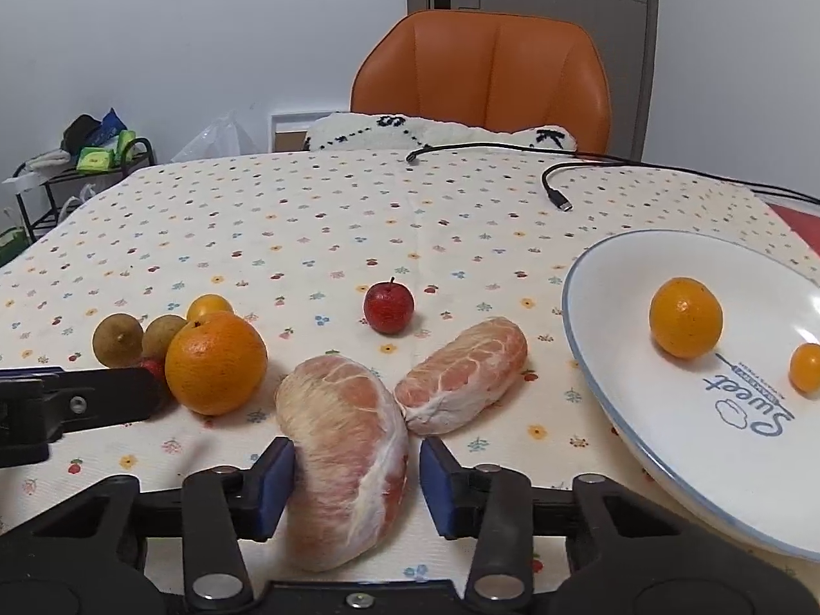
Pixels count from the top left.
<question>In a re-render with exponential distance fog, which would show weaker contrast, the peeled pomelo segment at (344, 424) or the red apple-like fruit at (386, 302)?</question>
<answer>the red apple-like fruit</answer>
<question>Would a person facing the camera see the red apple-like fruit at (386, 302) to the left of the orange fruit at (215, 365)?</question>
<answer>yes</answer>
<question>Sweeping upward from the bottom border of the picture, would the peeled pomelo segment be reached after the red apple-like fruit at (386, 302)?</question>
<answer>no</answer>
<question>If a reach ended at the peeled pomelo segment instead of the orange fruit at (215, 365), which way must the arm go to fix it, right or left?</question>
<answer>left</answer>
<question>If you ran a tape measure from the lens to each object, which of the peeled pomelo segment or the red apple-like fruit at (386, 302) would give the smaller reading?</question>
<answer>the peeled pomelo segment</answer>
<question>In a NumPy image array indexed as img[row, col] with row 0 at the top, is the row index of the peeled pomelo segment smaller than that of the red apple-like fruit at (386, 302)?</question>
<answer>no</answer>
